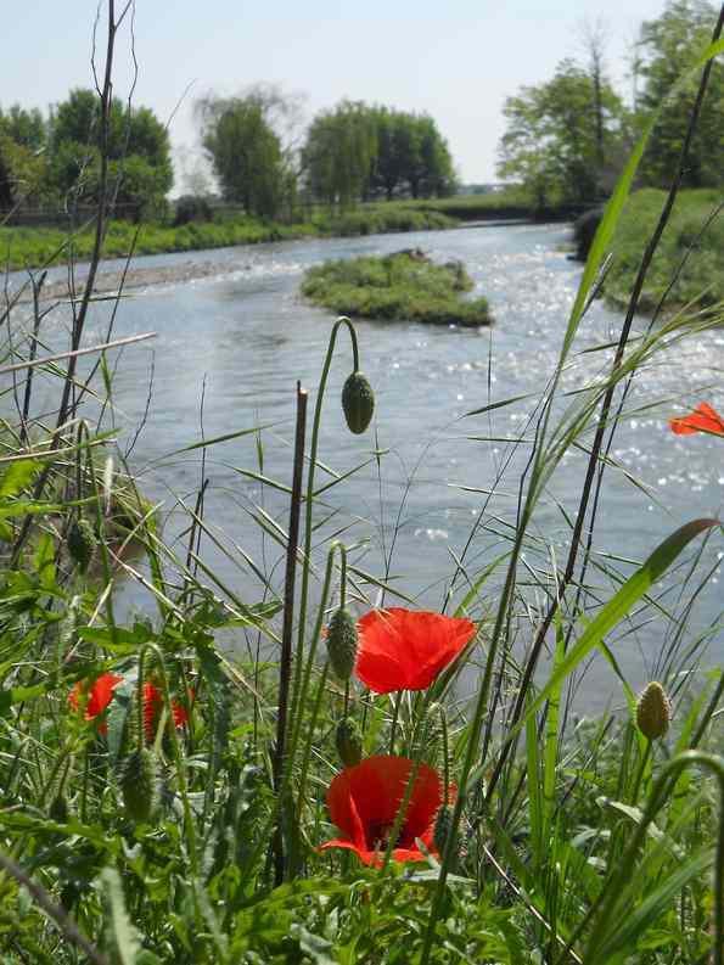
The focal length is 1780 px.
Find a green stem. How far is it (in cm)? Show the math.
Position in the image: (310, 498)
Edge pixels: (292, 713), (343, 315)
Span in the image = √((343 - 292)² + (713 - 315)²) = 401 px
Real span ≈ 13.9 cm
Depth = focal length × real span / span in the image = 1780 × 13.9 / 401 = 61.7 cm
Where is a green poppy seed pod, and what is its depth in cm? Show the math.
Position in the image: (140, 785)
Edge pixels: (139, 822), (140, 750)
Span in the image = √((140 - 139)² + (822 - 750)²) = 72 px
Real span ≈ 2.2 cm
Depth = focal length × real span / span in the image = 1780 × 2.2 / 72 = 54.4 cm
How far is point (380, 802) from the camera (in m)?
0.649
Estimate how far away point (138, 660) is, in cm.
58.6
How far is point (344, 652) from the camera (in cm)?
61.9
